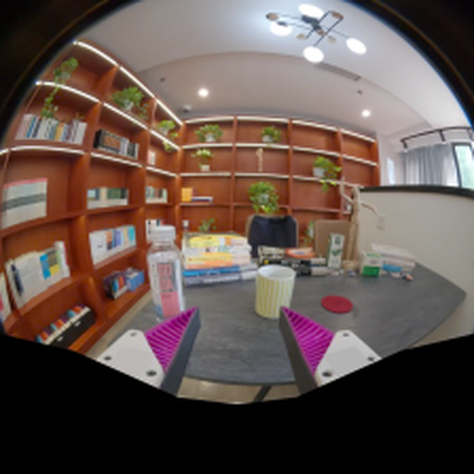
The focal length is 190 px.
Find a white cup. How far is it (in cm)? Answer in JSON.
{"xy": [276, 284], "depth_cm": 33.7}
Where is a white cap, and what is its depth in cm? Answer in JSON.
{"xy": [159, 233], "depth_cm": 25.3}
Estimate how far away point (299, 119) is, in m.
2.24
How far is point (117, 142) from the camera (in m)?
1.28
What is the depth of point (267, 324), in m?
0.33
